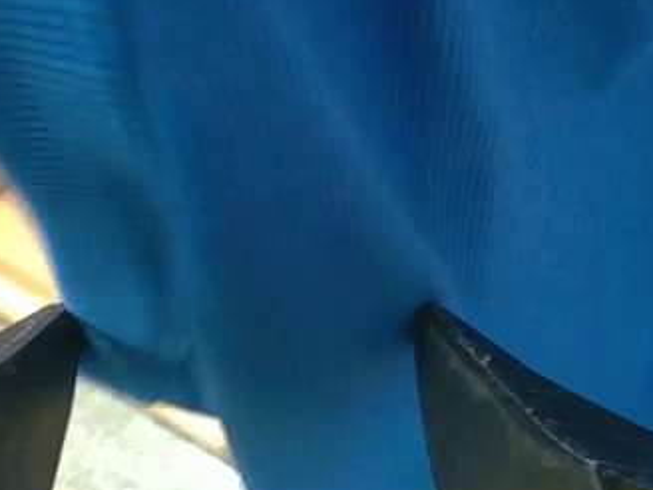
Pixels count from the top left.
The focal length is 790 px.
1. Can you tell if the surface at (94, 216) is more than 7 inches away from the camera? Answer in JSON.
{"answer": false}
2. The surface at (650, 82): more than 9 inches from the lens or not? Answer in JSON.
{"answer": false}
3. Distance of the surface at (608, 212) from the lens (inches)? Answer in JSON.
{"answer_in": 6.6}
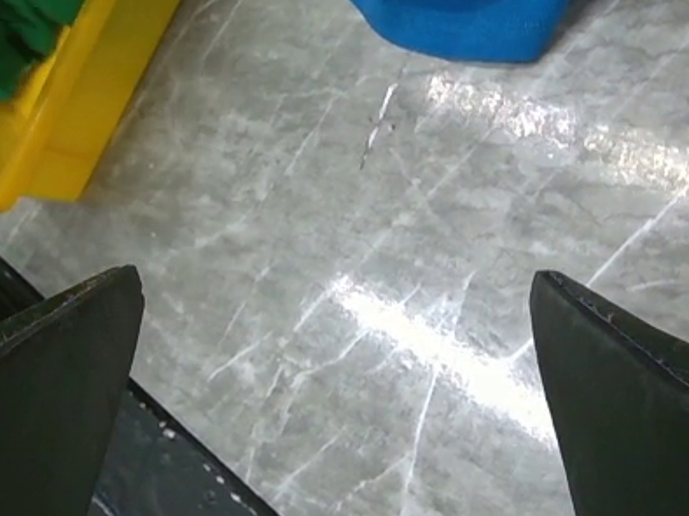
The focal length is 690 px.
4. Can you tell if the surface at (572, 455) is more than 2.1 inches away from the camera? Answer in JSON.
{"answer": true}
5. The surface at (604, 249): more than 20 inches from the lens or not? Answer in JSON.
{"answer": false}
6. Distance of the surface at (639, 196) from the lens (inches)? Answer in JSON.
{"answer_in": 10.2}
